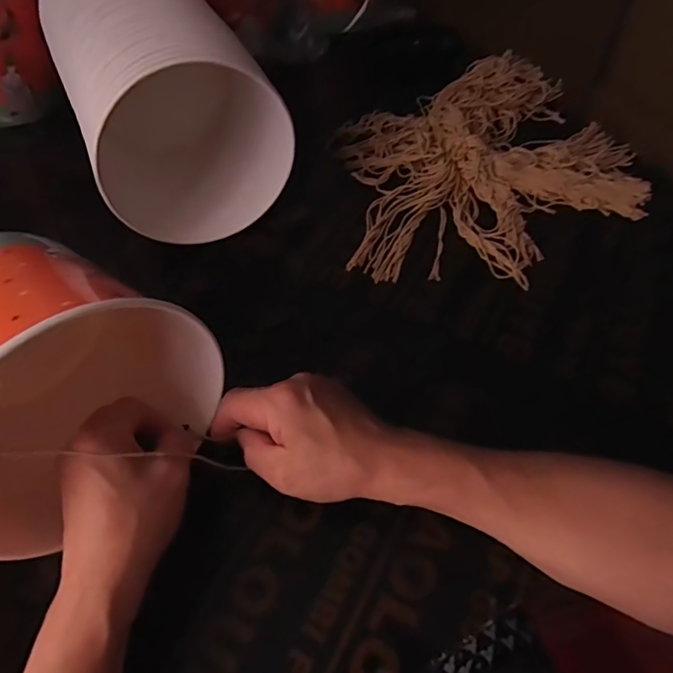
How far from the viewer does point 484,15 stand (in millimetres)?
1469

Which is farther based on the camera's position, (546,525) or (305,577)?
(305,577)

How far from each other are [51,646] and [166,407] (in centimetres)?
15.2

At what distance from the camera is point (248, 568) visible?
31.8 cm

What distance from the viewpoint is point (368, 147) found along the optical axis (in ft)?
1.784

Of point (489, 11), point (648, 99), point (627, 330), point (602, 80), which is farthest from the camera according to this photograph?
point (489, 11)

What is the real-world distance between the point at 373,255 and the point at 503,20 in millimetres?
1335

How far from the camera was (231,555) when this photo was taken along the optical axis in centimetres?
32.2

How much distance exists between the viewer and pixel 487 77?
588 mm

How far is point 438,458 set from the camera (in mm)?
297

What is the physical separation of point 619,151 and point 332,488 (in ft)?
1.608

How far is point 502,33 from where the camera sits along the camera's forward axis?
4.730ft

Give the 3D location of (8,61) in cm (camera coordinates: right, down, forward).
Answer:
(-35.4, -29.7, 54.7)

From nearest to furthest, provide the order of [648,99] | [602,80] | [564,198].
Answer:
[564,198] < [648,99] < [602,80]

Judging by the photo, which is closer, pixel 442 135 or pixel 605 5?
pixel 442 135

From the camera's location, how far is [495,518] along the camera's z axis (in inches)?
11.55

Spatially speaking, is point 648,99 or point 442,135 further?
point 648,99

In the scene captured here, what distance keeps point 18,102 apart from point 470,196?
519 millimetres

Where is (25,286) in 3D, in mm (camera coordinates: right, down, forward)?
(-162, -26, 263)

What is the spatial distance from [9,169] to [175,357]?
45.9 centimetres

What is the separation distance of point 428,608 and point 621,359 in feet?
0.797

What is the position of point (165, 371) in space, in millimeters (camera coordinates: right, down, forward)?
(-120, 24, 356)

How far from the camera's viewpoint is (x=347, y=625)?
0.983 ft
